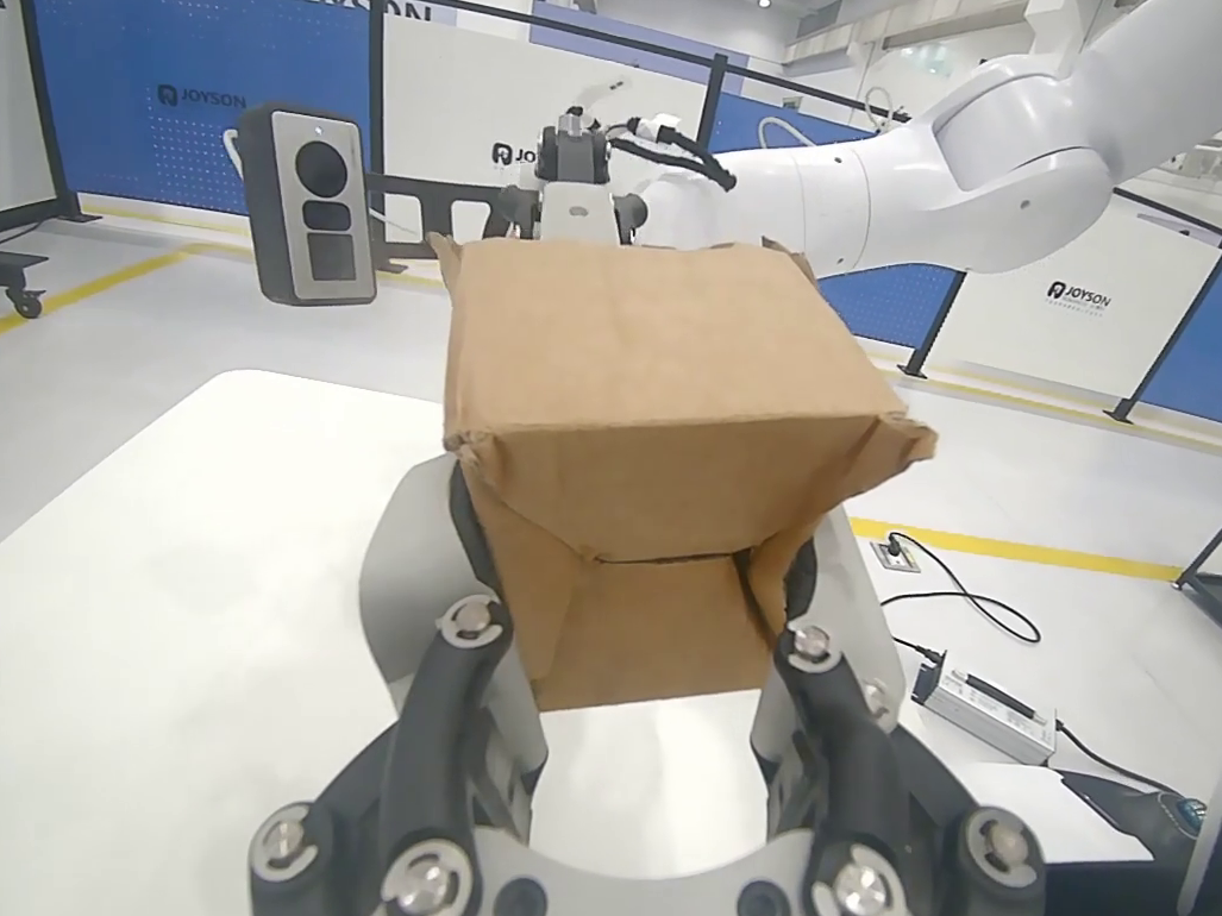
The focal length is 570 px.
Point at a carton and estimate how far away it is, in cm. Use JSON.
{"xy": [647, 368], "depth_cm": 9.7}
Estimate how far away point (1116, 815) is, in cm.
63.4
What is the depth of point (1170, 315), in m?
3.099
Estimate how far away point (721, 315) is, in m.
0.108
